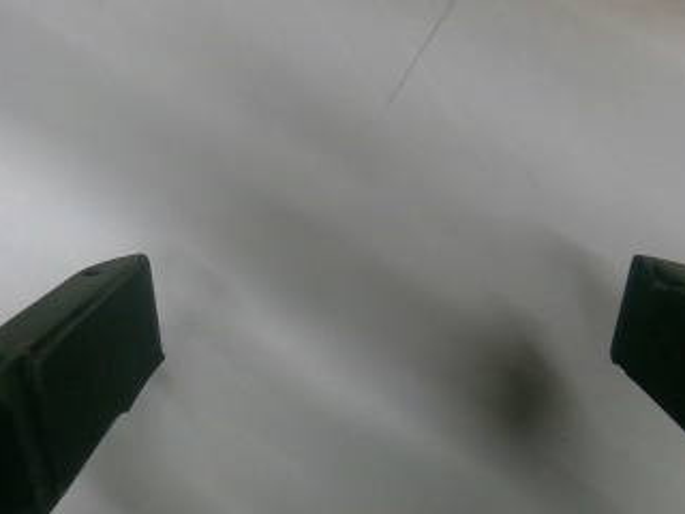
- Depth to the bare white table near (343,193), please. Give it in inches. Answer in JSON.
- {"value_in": 4.5}
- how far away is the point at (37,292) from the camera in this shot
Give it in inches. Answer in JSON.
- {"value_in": 4.0}
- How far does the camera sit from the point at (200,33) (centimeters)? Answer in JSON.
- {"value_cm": 12.2}
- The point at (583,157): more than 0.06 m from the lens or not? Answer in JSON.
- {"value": true}
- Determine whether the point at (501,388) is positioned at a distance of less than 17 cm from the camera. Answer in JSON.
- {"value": true}
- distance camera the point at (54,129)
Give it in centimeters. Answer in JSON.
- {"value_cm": 11.1}
